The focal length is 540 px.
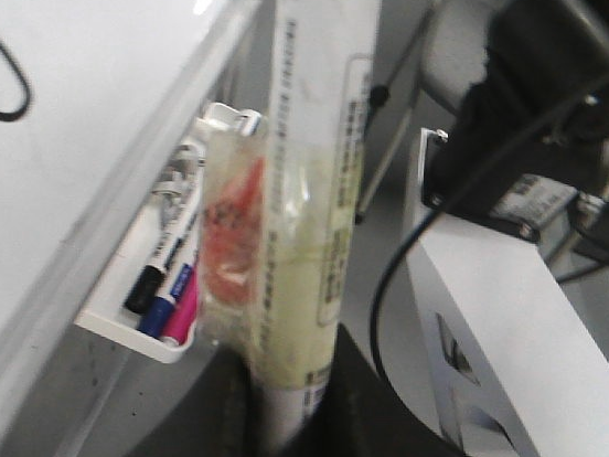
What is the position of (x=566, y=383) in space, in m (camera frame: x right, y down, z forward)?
(0.189, 0.112, 0.407)

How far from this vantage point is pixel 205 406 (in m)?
0.081

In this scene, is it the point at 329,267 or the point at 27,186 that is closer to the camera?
the point at 329,267

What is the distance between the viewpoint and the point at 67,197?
0.210 metres

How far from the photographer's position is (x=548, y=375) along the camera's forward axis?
1.332 ft

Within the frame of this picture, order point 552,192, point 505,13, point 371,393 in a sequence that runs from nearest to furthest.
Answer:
point 371,393 < point 505,13 < point 552,192

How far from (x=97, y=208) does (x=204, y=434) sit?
168 millimetres

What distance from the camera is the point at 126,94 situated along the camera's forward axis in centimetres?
24.4

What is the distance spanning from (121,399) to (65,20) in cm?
88.4

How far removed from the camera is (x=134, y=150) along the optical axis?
0.798ft

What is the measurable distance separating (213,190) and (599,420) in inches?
16.05

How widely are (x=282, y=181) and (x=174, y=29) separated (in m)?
0.227

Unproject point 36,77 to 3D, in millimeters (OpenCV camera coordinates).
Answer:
(-101, -57, 203)

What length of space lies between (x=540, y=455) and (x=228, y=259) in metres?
0.379

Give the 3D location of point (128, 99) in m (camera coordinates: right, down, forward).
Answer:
(-0.080, -0.058, 0.244)

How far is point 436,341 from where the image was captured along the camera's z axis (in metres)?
0.438

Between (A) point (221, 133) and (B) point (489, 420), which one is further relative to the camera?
(B) point (489, 420)

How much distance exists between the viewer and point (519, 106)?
0.344m

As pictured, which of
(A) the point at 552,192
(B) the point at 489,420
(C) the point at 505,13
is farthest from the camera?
(B) the point at 489,420

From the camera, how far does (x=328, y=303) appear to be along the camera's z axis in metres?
0.093

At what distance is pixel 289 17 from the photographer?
0.254 feet

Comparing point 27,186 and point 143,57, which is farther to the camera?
point 143,57

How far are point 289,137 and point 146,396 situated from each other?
3.308ft
